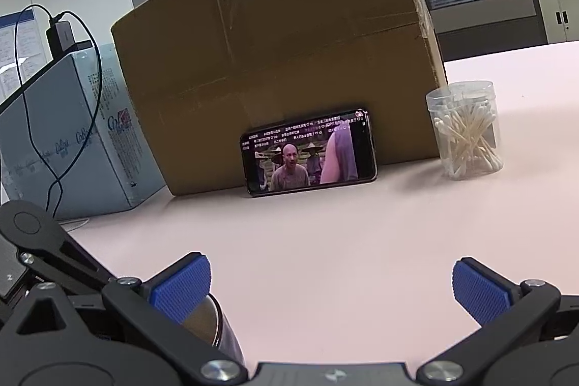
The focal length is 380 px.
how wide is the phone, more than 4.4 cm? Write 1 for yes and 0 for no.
1
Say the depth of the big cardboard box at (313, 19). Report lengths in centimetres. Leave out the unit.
40.0
